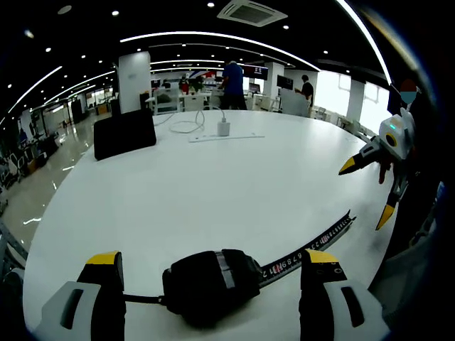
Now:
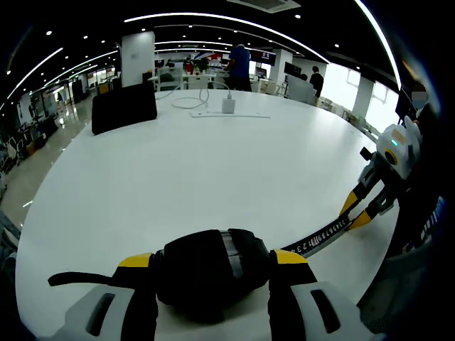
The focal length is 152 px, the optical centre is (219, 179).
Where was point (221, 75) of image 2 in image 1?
[216, 94]
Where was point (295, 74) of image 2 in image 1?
[288, 87]
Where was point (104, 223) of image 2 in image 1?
[114, 247]
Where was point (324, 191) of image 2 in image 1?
[319, 205]
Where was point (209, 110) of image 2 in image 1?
[205, 134]
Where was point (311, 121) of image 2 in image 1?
[306, 135]
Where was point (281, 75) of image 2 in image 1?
[274, 89]
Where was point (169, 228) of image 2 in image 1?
[174, 250]
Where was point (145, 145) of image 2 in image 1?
[147, 173]
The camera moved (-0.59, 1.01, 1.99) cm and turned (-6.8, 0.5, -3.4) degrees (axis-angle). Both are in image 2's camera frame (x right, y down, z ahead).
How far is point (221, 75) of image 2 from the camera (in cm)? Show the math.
In image 1: (216, 94)
Lens distortion: too large to triangulate
Depth ≈ 262.4 cm
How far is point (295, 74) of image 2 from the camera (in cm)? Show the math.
In image 1: (288, 87)
Lens distortion: too large to triangulate
Depth ≈ 303.9 cm
